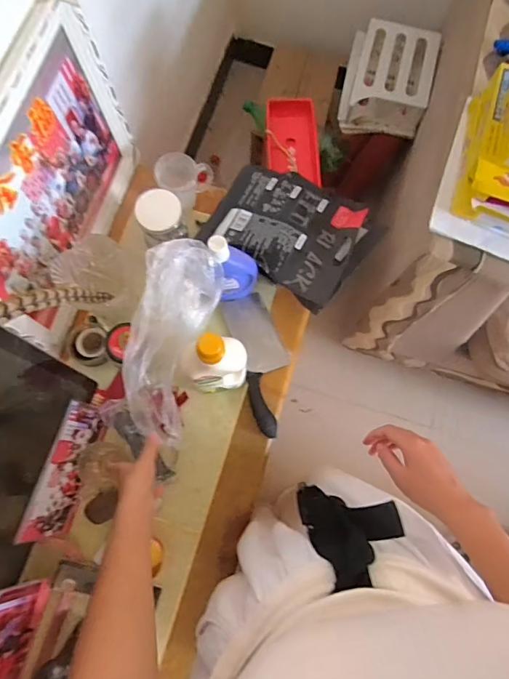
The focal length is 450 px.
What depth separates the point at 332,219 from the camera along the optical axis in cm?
87.6

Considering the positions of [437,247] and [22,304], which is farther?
[437,247]

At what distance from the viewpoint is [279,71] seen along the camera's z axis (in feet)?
4.599

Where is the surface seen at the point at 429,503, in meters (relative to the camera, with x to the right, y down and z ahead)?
(0.179, 0.168, 0.458)

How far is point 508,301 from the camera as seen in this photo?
1018 mm

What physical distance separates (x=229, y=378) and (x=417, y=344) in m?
0.537

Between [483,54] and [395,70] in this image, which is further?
[395,70]

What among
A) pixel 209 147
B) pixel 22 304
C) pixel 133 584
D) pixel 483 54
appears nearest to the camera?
pixel 133 584

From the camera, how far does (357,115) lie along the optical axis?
114.6 centimetres

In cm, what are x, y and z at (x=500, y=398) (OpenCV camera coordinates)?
(68.9, 16.4, 125.3)

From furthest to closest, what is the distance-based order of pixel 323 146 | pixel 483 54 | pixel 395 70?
1. pixel 323 146
2. pixel 395 70
3. pixel 483 54

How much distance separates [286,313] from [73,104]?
1.687 ft

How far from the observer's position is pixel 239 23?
1.457 m

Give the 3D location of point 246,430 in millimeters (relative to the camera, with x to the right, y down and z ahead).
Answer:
(-15, 167, 829)

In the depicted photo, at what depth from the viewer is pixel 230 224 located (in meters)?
0.869

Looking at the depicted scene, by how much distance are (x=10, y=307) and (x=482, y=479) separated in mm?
1565

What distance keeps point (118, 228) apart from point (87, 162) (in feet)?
0.513

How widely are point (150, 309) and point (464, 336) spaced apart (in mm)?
677

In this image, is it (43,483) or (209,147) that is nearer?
(43,483)

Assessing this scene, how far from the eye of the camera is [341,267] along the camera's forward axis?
0.837 m

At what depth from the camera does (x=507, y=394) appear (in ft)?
4.012

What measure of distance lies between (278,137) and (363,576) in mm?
977

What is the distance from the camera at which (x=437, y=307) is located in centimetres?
88.7
